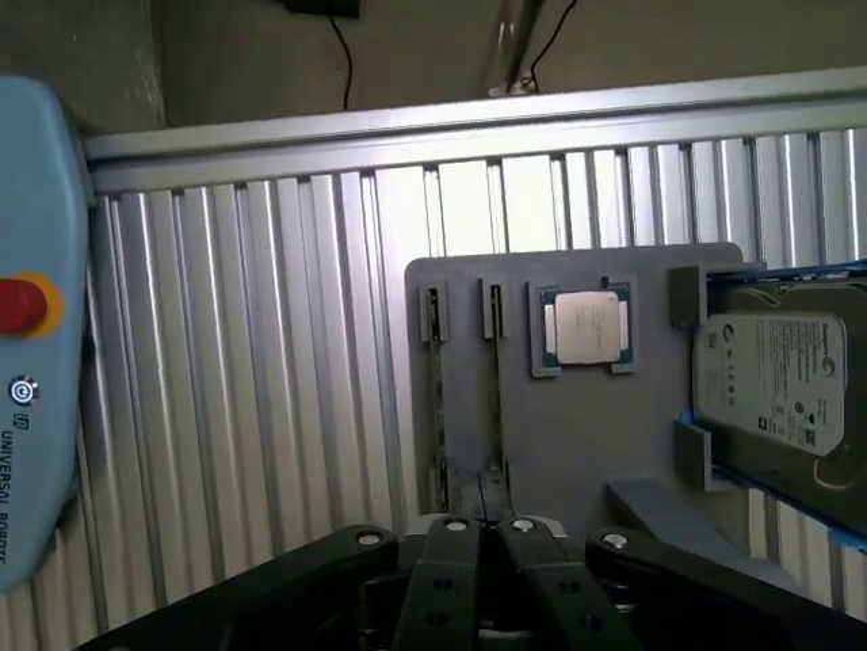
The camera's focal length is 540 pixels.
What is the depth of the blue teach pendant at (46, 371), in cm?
31.4
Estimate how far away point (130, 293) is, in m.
0.34
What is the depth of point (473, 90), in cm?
115.4
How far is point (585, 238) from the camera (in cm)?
33.4
